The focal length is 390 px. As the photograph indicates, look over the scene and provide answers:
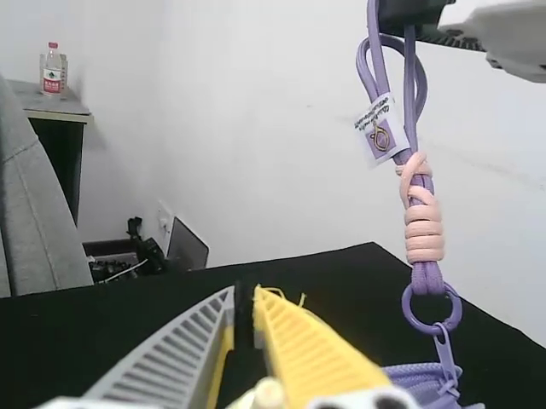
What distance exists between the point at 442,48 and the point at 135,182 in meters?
1.40

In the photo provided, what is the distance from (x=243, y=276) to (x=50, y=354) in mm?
261

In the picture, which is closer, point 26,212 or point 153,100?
point 26,212

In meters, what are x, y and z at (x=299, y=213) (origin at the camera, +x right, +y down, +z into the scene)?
(0.092, 0.030, 0.972)

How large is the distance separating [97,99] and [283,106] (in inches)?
36.62

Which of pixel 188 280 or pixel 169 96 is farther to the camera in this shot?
pixel 169 96

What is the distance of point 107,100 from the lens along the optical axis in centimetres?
158.4

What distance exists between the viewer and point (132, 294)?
46.7cm

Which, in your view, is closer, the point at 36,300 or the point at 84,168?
the point at 36,300

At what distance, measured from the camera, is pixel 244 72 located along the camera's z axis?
1.14m

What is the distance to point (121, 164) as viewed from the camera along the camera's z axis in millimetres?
1689

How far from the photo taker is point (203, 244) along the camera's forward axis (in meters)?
1.36

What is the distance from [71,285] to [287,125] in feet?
2.05

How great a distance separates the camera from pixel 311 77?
0.92 m

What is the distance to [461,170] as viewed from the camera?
653mm

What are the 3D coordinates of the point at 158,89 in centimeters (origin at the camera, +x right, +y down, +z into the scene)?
(-44.1, -47.0, 163.2)

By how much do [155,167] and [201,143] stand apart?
418mm

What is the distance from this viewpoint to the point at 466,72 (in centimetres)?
64.0

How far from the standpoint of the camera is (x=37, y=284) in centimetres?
55.8

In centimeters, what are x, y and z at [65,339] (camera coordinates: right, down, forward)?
(-19.5, 13.6, 38.3)

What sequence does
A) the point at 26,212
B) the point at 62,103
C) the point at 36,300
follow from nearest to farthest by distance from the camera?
the point at 36,300 → the point at 26,212 → the point at 62,103

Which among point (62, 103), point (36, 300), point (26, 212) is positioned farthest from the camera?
point (62, 103)

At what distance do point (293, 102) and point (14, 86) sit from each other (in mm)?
1141
